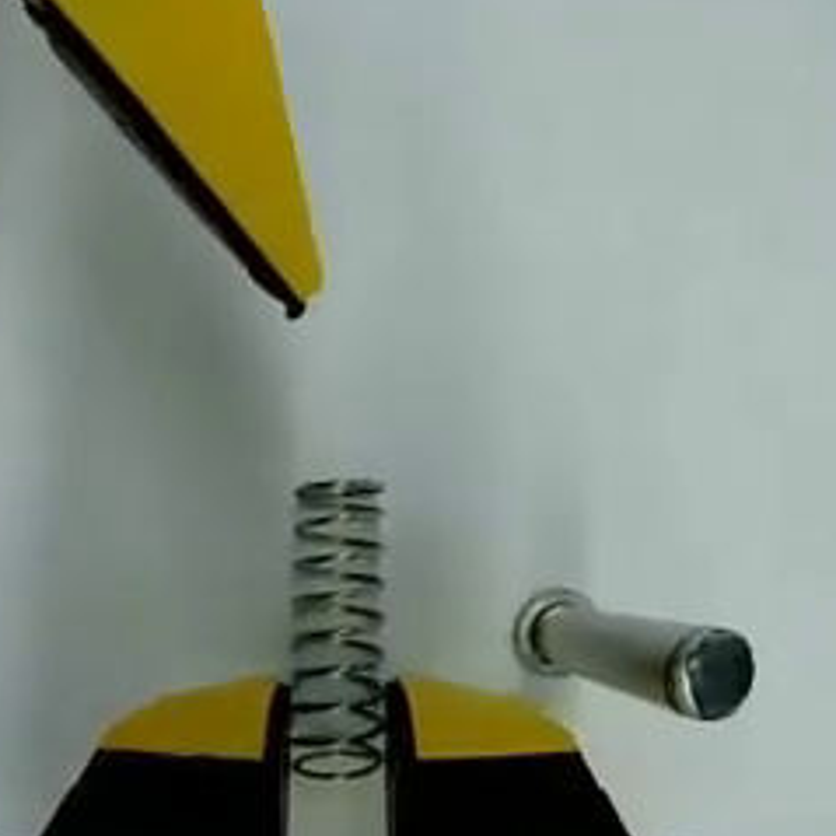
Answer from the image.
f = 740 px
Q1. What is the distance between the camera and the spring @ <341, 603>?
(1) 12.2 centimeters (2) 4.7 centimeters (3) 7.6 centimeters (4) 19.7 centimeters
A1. 1

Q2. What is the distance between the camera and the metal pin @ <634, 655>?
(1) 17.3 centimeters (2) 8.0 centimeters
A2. 2

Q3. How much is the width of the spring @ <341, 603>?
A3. 1.6 centimeters

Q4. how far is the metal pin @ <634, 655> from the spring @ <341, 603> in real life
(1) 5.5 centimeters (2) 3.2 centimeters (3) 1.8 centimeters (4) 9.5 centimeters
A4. 1

